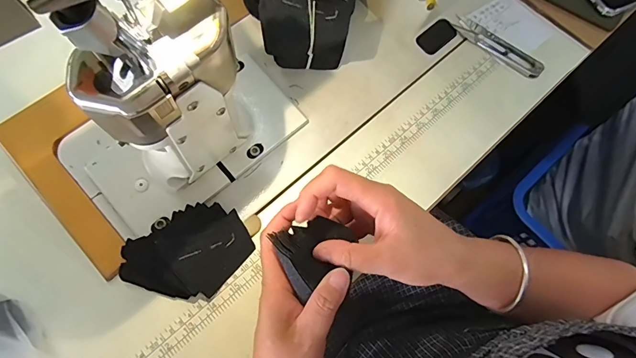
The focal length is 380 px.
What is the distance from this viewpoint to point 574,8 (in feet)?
1.488

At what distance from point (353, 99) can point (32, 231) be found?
0.342 metres

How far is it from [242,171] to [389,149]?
155mm

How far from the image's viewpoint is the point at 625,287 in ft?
1.075

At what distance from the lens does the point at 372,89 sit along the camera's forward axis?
1.384 ft

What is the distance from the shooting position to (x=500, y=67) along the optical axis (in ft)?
1.437

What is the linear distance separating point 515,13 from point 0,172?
1.966 ft

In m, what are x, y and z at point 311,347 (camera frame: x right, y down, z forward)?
(-0.005, 0.118, 0.264)

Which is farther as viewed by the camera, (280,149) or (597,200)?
(597,200)

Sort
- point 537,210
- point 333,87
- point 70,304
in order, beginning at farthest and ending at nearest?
point 537,210, point 333,87, point 70,304

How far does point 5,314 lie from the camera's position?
290mm

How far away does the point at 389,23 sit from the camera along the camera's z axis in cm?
43.3

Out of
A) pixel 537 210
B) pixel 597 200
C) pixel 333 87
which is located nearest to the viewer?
pixel 333 87

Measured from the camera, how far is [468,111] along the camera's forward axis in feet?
1.375

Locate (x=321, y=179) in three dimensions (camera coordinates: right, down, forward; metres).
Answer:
(0.002, 0.000, 0.272)

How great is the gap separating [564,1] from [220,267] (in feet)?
1.641

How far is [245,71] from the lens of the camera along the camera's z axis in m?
0.400

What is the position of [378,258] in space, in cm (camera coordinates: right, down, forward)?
(4.3, 5.6, 26.7)

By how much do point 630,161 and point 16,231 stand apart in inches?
31.07

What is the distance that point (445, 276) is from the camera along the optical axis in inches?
10.79

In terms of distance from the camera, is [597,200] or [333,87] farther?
[597,200]

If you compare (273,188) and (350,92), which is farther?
(350,92)

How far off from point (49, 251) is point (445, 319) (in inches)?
16.52
